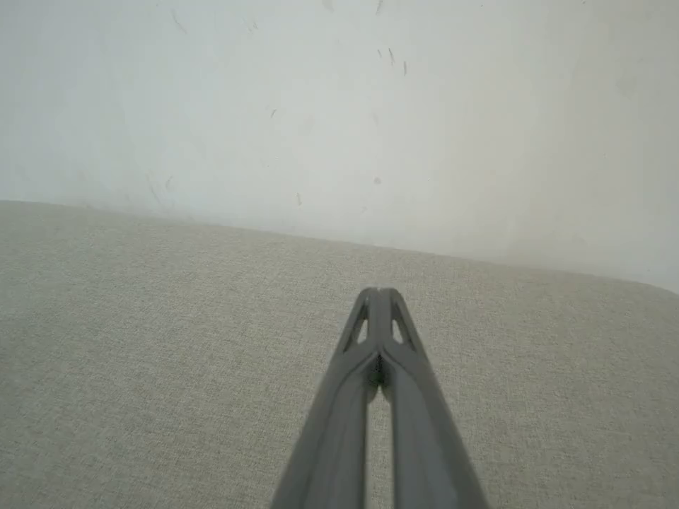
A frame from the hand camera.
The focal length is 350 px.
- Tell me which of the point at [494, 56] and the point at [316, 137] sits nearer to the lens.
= point at [494, 56]
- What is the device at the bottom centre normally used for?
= Gripping and picking up objects
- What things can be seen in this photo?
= A grey two-fingered gripper, a grey-beige fabric-like surface and a pale wall with scuff marks are in view.
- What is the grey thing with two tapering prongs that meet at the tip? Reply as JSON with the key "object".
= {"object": "gripper"}
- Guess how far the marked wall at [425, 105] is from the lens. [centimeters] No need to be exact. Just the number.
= 43
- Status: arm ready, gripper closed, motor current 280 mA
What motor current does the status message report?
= The reported motor current is 280 mA.
